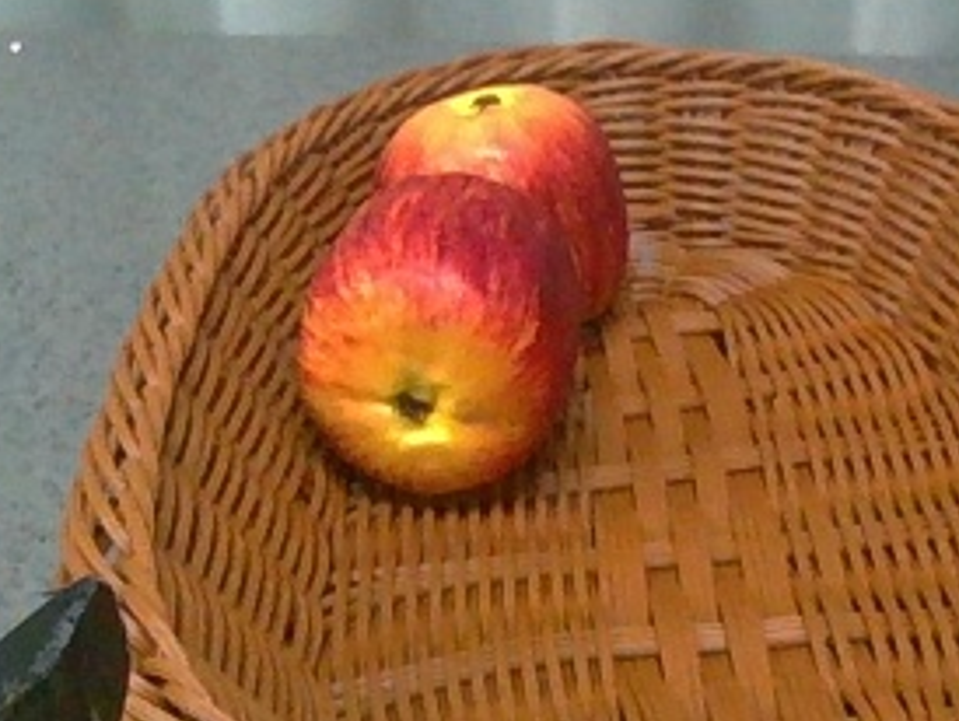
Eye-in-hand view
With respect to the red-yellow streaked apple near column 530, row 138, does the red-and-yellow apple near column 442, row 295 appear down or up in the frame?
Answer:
Down
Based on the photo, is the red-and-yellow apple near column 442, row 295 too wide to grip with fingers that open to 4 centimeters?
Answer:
Yes
